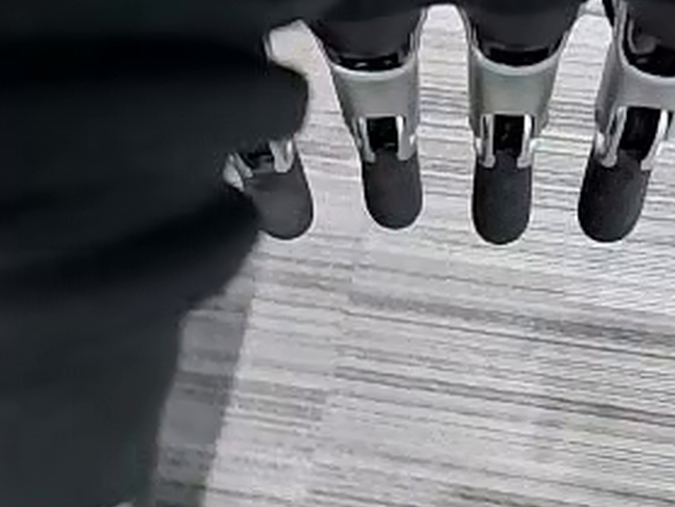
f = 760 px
1. Find the real distance, not the image one, between pixel column 474, row 476 and pixel column 413, row 175. (in cm) Roughly is fine.
48
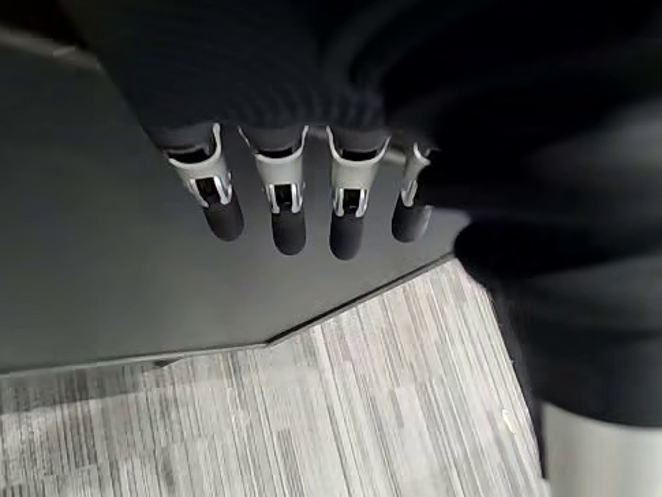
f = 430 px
2. Find the real distance, not the image one, between pixel column 272, row 403 and pixel column 584, row 299. (in cm) Roughly is fine.
72
